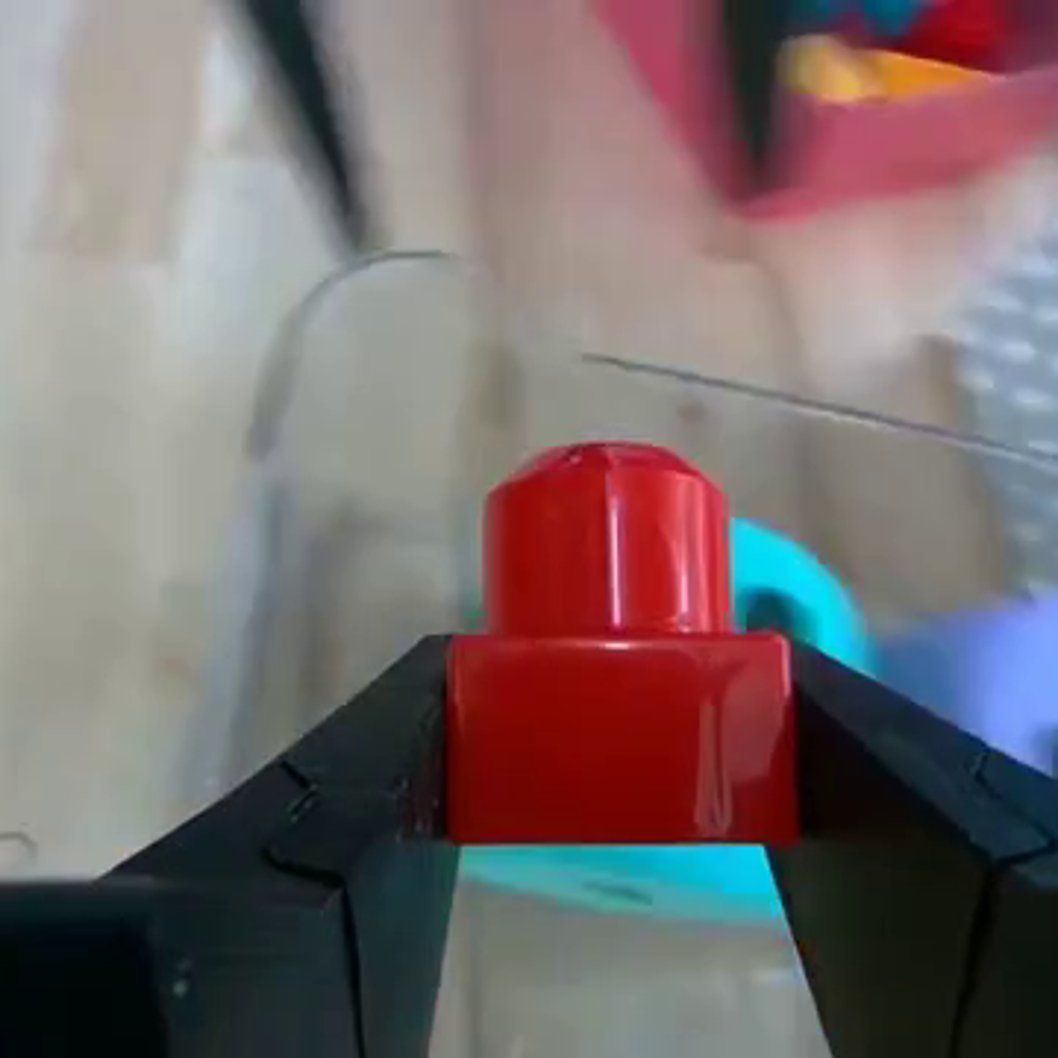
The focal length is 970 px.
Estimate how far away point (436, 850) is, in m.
0.09
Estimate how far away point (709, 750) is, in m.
0.09
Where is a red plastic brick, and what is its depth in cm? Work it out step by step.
Pixel: (621, 662)
Endpoints: (620, 442), (620, 841)
Size in the image = 841 - 442 = 399 px
Real size ≈ 4.0 cm
Distance from the camera = focal length × real size / size in the image = 970 × 4.0 / 399 = 9.7 cm
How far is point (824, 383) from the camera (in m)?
0.35
